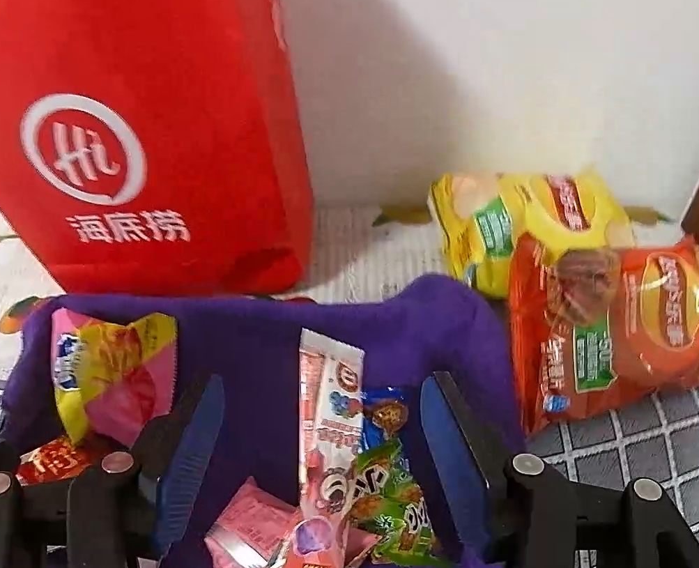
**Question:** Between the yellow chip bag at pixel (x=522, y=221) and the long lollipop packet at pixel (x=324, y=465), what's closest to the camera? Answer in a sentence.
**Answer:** Depth-wise, of the yellow chip bag at pixel (x=522, y=221) and the long lollipop packet at pixel (x=324, y=465), the nearer is the long lollipop packet.

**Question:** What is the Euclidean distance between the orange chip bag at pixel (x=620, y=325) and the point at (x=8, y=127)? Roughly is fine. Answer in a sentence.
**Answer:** Between the orange chip bag at pixel (x=620, y=325) and the point at (x=8, y=127), the distance is 394 mm.

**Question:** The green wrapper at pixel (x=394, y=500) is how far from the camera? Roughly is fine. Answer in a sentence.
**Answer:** The green wrapper at pixel (x=394, y=500) is at a depth of 187 mm.

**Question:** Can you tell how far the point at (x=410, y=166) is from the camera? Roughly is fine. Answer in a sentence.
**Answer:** The range from the camera to the point at (x=410, y=166) is 370 mm.

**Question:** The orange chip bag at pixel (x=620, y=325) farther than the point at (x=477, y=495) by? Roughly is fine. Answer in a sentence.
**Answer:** Seen from the camera, the orange chip bag at pixel (x=620, y=325) lies further off than the point at (x=477, y=495) by about 156 mm.

